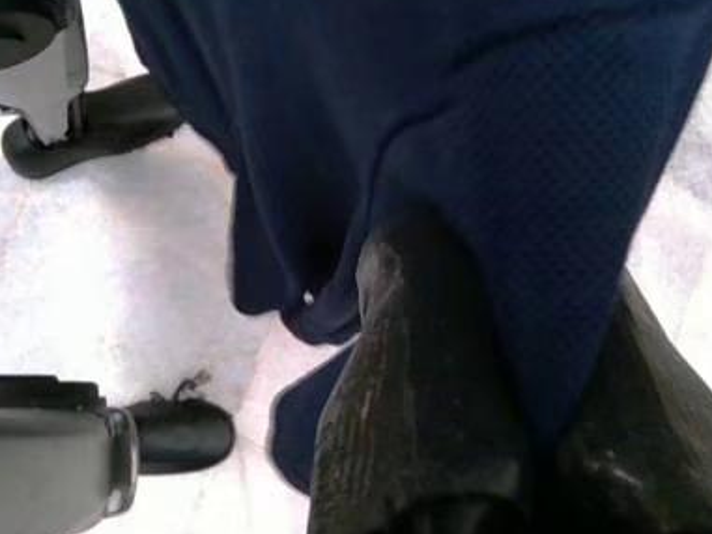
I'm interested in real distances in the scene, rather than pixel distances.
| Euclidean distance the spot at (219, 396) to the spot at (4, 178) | 12 in. |
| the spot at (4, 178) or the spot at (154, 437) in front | The spot at (154, 437). |
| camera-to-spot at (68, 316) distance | 29 in. |
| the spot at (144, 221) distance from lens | 30 in. |
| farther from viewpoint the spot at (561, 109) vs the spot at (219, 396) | The spot at (219, 396). |
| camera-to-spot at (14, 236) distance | 29 in. |
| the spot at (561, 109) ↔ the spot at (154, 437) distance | 25 in. |
